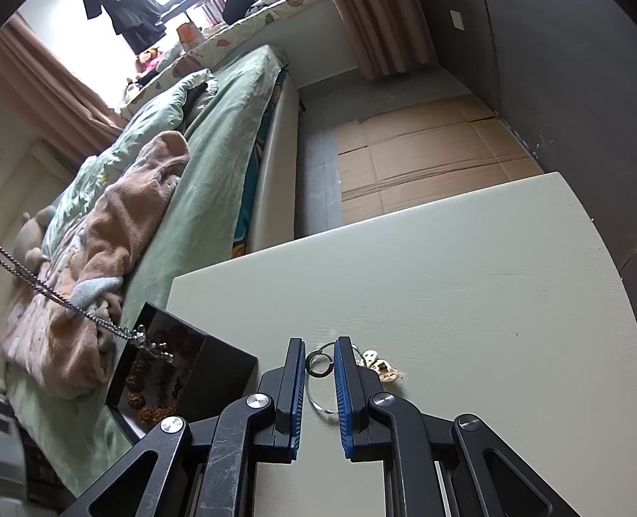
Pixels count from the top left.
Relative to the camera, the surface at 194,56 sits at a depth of 117.2 cm.
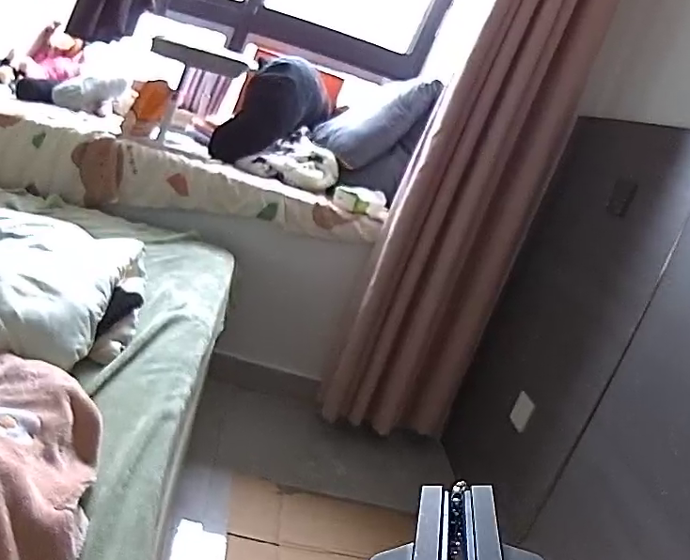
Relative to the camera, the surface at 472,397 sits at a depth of 177.1 cm.
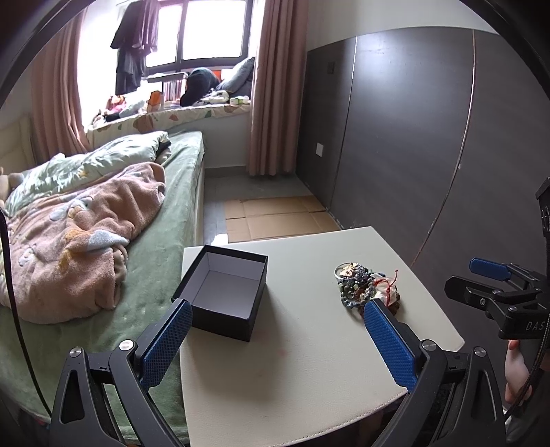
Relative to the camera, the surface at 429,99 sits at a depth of 49.5 cm.
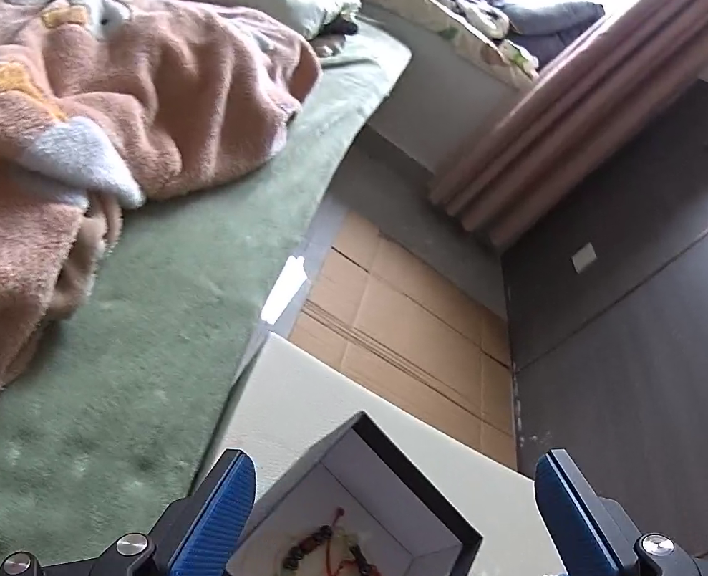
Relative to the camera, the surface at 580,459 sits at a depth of 87.1 cm.
